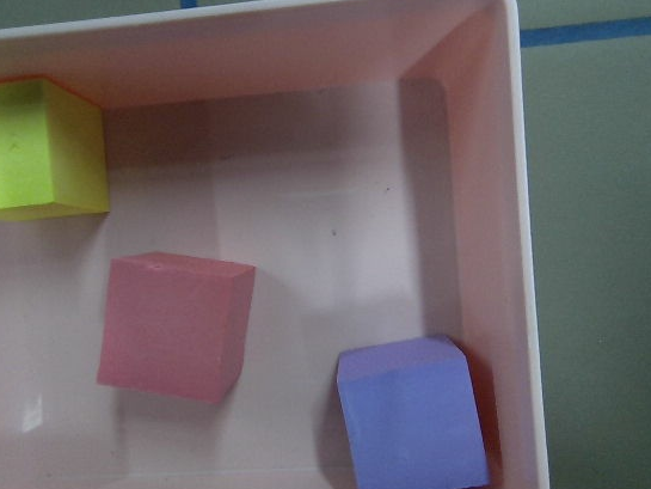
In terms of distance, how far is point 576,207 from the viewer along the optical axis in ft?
1.04

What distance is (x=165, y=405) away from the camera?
1.082ft

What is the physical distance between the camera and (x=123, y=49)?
9.88 inches

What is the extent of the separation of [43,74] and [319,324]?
0.648 feet

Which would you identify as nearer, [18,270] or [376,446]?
[376,446]

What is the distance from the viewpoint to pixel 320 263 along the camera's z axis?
32.4 centimetres

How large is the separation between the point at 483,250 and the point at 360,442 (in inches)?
4.33

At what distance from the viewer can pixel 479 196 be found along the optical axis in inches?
10.72

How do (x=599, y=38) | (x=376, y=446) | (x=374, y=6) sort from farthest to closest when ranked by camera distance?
(x=599, y=38)
(x=376, y=446)
(x=374, y=6)

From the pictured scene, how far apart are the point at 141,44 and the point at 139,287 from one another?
0.11 m

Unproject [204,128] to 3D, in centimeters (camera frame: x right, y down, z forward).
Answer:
(-7.2, -6.9, 32.6)

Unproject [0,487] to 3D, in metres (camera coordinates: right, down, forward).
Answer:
(-0.198, 0.148, 0.332)

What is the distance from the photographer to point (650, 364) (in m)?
0.32

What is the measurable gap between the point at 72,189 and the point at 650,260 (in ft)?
1.05

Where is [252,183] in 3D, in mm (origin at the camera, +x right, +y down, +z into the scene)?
(-43, -36, 325)

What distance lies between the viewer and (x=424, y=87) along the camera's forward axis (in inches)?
12.54

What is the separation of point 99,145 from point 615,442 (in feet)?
1.13

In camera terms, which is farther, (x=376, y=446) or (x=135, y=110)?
(x=135, y=110)

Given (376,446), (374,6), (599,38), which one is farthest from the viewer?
(599,38)

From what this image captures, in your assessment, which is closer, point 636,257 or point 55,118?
point 55,118

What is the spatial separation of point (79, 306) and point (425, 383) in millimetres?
210

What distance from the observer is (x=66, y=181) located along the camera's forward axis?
28.4cm

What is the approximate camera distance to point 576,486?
1.048ft
